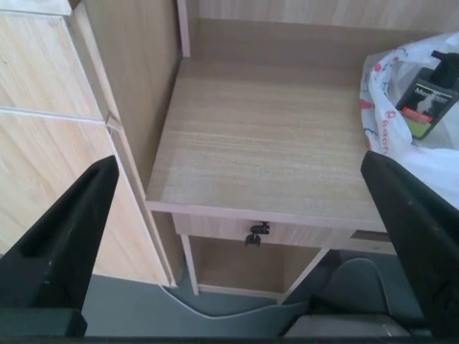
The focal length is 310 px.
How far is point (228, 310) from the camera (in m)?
1.019
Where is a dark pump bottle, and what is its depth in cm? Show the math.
Position in the image: (429, 98)
Endpoints: (414, 79), (452, 105)
Apparent size = √((452 − 414)² + (105 − 79)²) = 46 px
Real size ≈ 6.3 cm
Depth = focal length × real size ÷ apparent size = 310 × 6.3 ÷ 46 = 42.5 cm
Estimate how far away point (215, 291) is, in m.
1.021
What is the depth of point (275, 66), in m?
0.598
